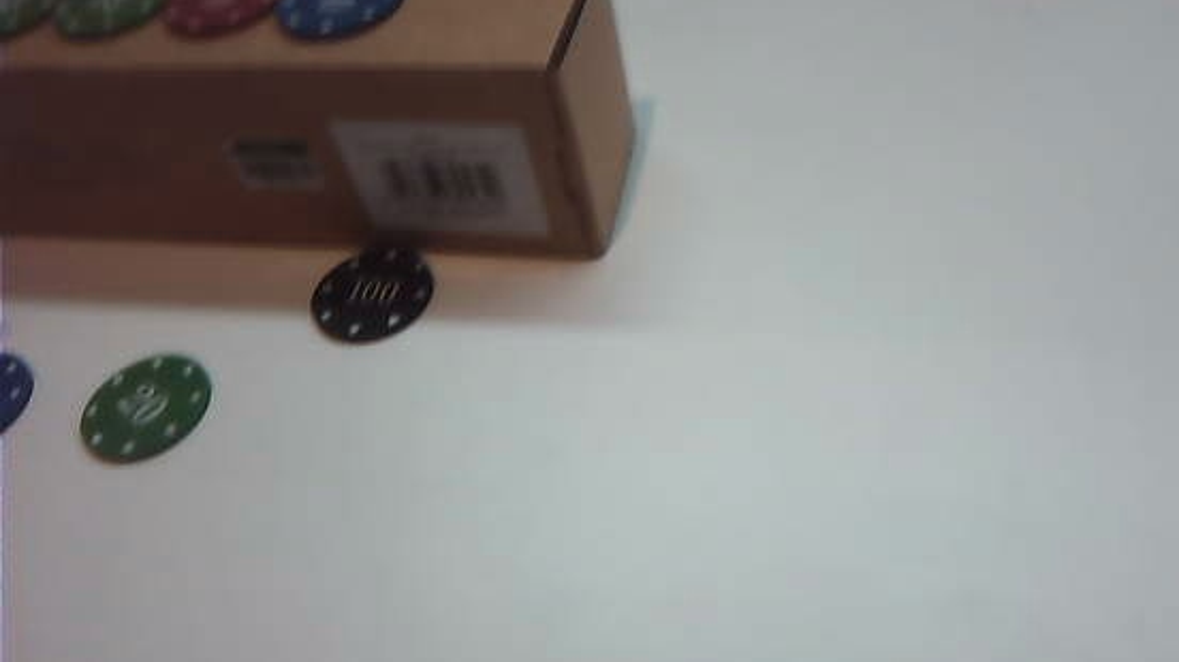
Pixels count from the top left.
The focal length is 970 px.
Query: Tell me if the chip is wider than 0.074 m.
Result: Nope.
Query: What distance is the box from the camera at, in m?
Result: 0.312
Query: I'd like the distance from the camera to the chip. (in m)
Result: 0.312
